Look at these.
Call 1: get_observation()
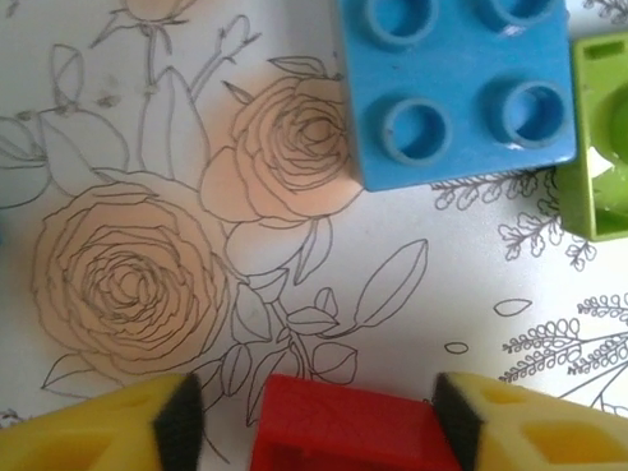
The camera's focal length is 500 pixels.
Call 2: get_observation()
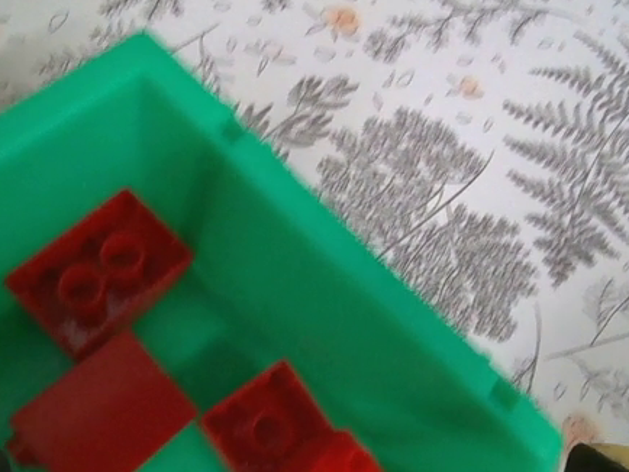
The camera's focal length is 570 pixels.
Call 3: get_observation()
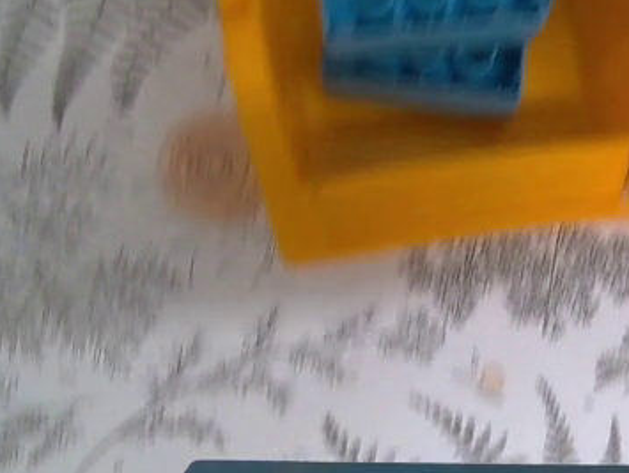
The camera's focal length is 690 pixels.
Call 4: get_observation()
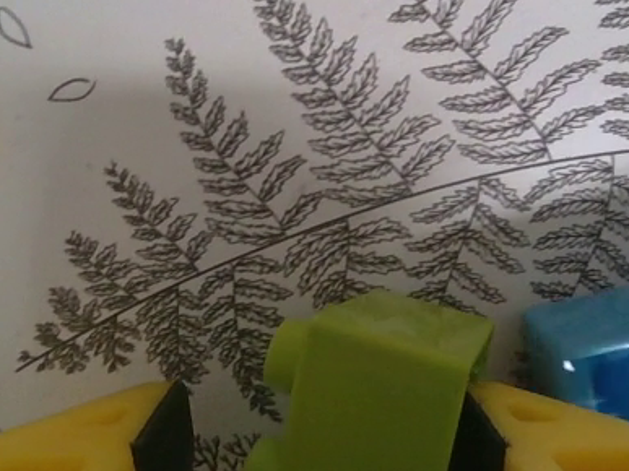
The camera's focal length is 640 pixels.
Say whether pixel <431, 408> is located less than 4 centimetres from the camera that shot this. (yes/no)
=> no
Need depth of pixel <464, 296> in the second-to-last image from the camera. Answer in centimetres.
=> 22.8 centimetres
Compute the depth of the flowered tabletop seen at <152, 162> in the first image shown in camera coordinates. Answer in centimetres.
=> 9.0 centimetres
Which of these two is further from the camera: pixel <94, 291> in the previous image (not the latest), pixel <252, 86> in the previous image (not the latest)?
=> pixel <94, 291> in the previous image (not the latest)
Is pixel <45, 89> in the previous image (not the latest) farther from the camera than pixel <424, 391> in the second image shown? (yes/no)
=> yes
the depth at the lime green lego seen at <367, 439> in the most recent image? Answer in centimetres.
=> 8.1 centimetres
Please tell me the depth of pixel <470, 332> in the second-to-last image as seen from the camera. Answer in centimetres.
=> 22.6 centimetres
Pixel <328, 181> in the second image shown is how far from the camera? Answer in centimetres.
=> 23.1 centimetres
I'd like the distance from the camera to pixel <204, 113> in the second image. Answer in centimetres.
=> 13.6 centimetres
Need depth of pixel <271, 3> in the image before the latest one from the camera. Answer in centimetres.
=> 18.7 centimetres
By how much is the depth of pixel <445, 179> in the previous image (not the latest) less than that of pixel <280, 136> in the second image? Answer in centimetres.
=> 4.1 centimetres
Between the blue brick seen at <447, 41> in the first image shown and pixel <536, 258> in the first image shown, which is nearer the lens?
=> the blue brick seen at <447, 41> in the first image shown
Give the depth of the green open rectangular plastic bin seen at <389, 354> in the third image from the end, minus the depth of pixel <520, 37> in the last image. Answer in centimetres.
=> 3.9 centimetres
